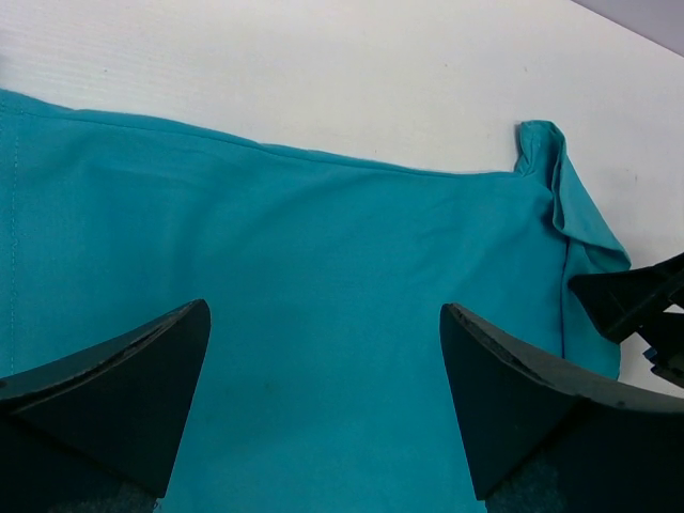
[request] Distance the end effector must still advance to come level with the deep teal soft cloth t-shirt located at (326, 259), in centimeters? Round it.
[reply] about 10 cm
